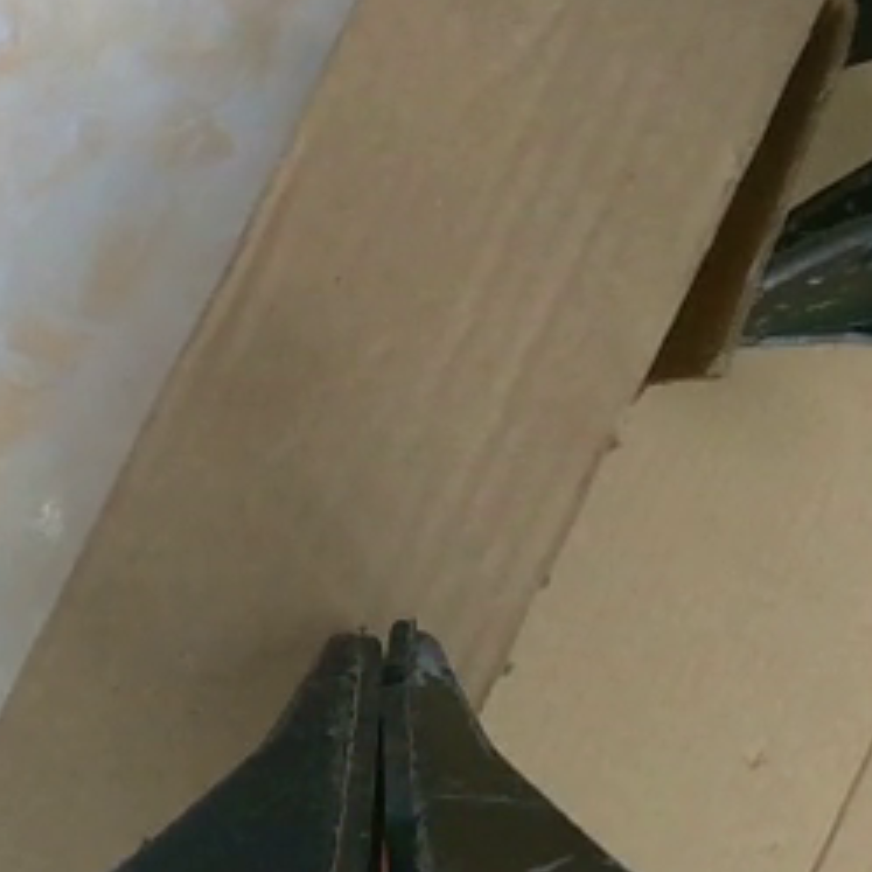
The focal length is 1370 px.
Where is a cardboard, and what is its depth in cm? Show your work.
Location: (562, 106)
Edges: (197, 337), (570, 524)
Size in pixels = √((570 − 197)² + (524 − 337)²) = 417 px
Actual size ≈ 4.8 cm
Depth = focal length × actual size ÷ size in pixels = 1370 × 4.8 ÷ 417 = 15.8 cm
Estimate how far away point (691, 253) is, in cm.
15.7
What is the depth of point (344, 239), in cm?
15.8
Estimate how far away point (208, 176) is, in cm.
24.6
